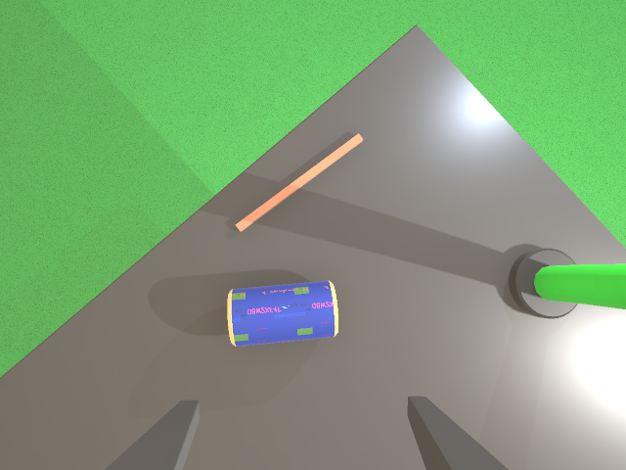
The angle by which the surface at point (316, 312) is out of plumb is 89°.
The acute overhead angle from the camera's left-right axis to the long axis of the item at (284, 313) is 5°.
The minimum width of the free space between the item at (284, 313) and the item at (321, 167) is 73 millimetres.
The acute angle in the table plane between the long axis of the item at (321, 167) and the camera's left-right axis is 38°.
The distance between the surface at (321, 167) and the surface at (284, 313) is 194 millimetres.
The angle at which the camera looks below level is 83°.
